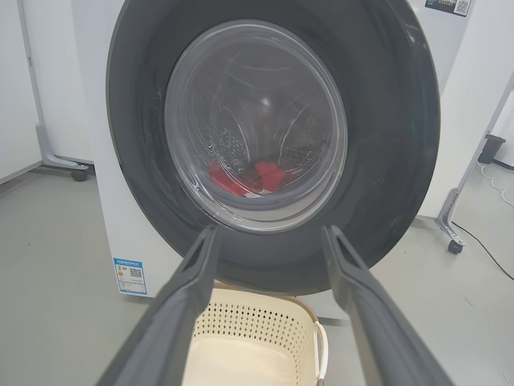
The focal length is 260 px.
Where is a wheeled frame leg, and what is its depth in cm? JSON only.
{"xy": [457, 244], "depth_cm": 101.7}
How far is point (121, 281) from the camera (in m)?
0.592
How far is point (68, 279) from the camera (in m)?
0.590
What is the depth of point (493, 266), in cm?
102.4
